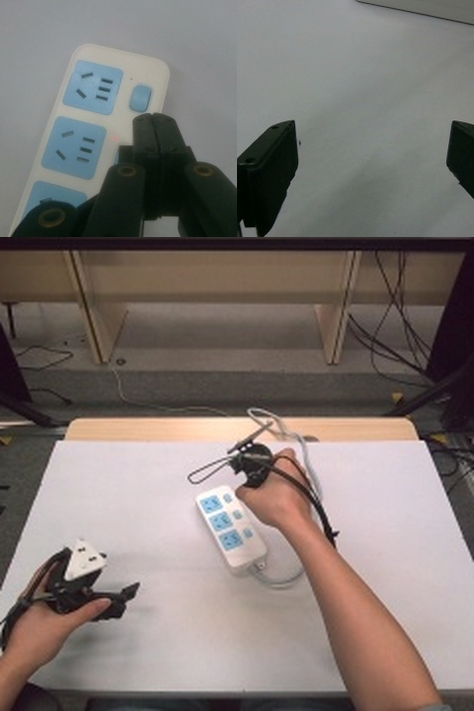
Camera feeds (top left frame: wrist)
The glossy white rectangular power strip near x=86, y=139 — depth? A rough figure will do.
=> 15 cm
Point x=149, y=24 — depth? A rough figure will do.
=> 21 cm
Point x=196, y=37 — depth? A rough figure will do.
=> 20 cm
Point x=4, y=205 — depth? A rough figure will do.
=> 17 cm
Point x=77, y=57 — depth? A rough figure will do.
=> 17 cm
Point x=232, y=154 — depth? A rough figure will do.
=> 17 cm
